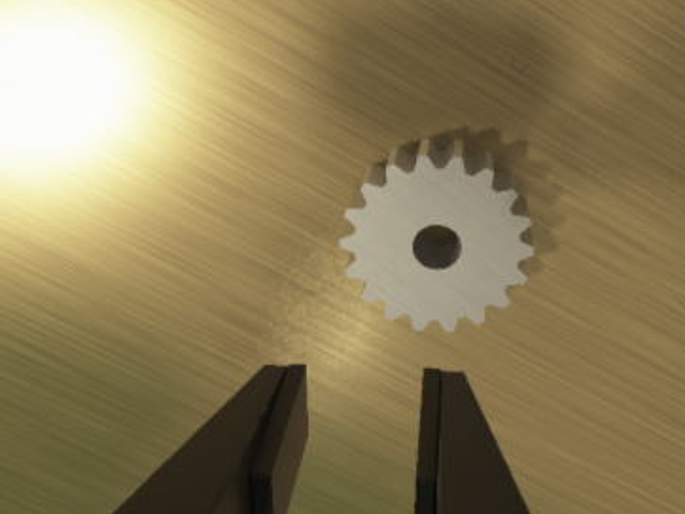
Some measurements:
### What depth does the camera see the gear at (424, 265) at in cm? Reply in plain English.
The gear at (424, 265) sits 16.2 cm from the camera.

### Tell me the distance from the viewpoint to the surface at (621, 293). (Unit: cm) Reply in plain English.
From the lens, the surface at (621, 293) is about 17.0 cm away.

### Need to know the nearer one: the surface at (591, 131) or the surface at (351, 496). Reply in plain English.
In the comparison between the surface at (591, 131) and the surface at (351, 496), the closer to the camera is the surface at (591, 131).

